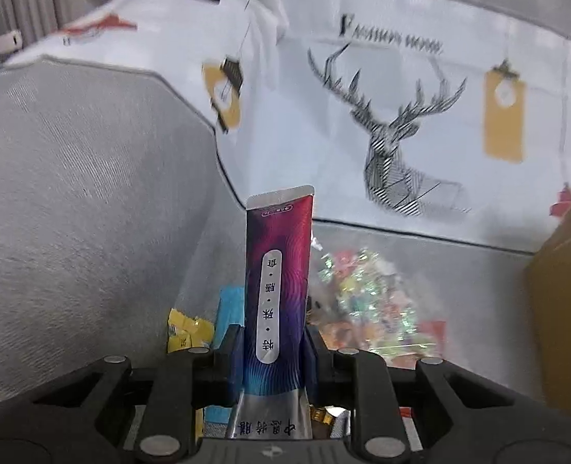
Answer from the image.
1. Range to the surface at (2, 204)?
Around 13.0 cm.
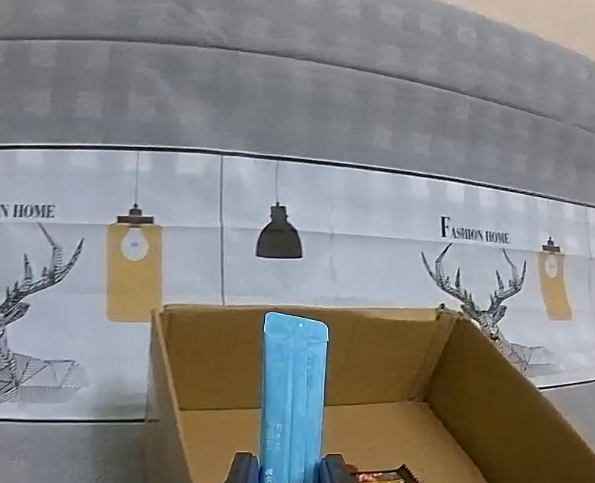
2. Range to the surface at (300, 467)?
Around 13.7 cm.
